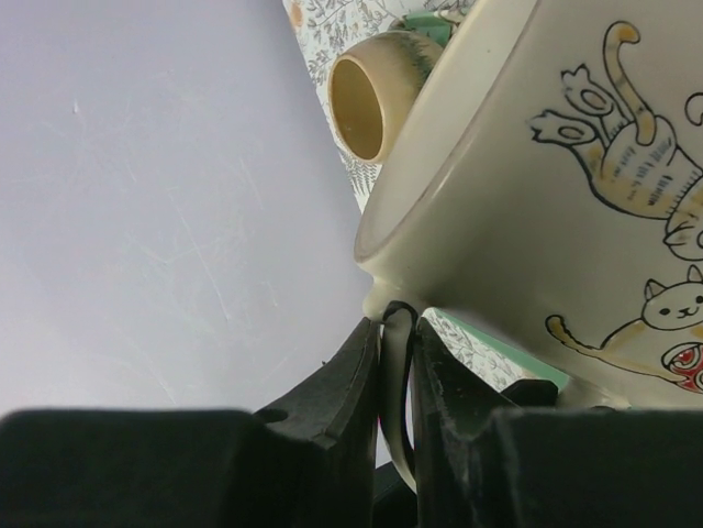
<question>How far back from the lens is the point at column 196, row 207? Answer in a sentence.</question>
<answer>The estimated depth of the point at column 196, row 207 from the camera is 0.639 m.</answer>
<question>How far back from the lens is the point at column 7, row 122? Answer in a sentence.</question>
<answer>The estimated depth of the point at column 7, row 122 from the camera is 0.567 m.</answer>
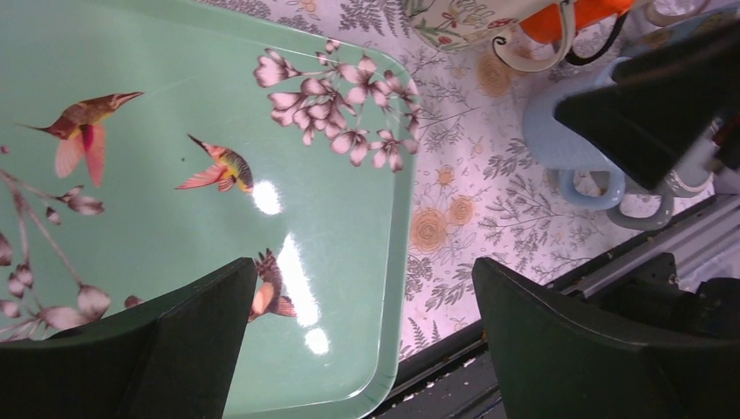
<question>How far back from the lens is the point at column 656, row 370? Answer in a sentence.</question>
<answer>The estimated depth of the point at column 656, row 370 from the camera is 0.055 m.</answer>
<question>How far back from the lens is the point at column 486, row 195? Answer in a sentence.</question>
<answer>The estimated depth of the point at column 486, row 195 from the camera is 0.379 m.</answer>
